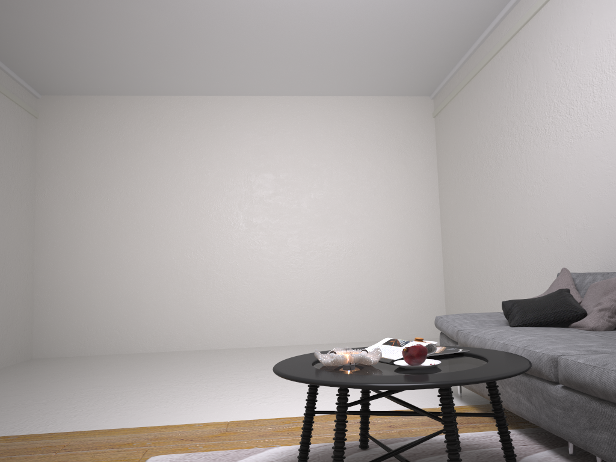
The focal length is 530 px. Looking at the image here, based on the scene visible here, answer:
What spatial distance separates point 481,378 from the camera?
5.22 ft

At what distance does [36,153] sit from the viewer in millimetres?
6552

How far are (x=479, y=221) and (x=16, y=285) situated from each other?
516cm

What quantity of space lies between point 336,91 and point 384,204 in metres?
1.59

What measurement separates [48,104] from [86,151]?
2.48ft

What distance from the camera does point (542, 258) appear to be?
444 centimetres

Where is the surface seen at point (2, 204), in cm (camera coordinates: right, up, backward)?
(-349, 29, -568)

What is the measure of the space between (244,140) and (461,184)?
2774 mm

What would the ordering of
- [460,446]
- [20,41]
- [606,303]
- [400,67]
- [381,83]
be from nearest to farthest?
1. [460,446]
2. [606,303]
3. [20,41]
4. [400,67]
5. [381,83]

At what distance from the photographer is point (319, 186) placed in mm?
6901

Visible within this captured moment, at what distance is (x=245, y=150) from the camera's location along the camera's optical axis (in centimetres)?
684

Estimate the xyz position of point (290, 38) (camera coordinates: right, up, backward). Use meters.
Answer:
(-0.39, 1.94, -5.36)

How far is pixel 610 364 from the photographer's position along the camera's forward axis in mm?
1818

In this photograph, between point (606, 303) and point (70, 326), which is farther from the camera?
point (70, 326)

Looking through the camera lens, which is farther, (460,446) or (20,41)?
(20,41)

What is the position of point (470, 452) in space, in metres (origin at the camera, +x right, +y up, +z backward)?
(0.60, -0.93, -2.24)

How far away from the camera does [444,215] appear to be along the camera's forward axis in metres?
6.85

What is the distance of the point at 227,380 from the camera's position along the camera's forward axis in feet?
14.2

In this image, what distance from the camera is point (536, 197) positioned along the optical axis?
451 centimetres

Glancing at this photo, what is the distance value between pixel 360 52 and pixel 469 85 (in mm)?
1277

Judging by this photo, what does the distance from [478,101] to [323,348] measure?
3261mm

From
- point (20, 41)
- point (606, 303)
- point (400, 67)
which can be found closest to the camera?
point (606, 303)

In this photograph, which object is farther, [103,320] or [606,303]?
[103,320]
